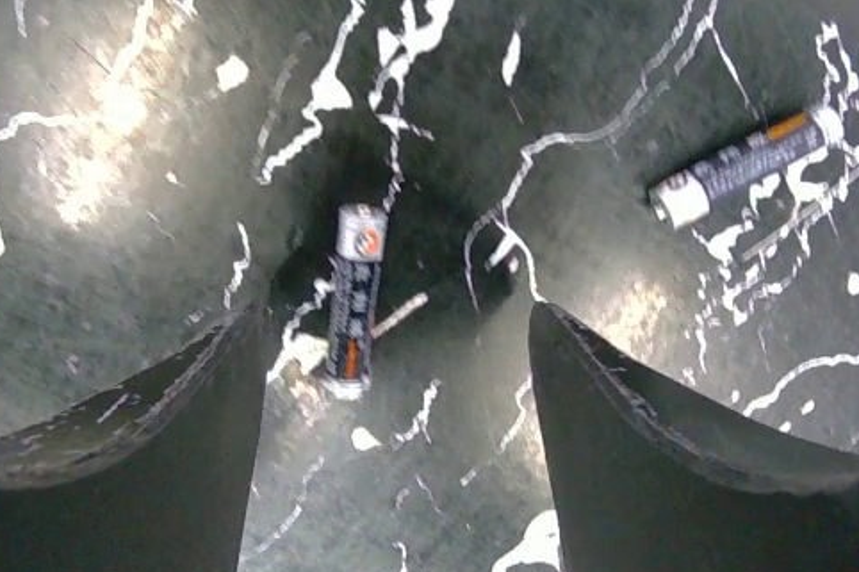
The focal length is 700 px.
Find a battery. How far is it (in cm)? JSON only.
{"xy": [690, 193], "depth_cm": 15.1}
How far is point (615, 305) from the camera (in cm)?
16.6
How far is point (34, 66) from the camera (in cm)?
14.3
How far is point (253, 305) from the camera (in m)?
0.159
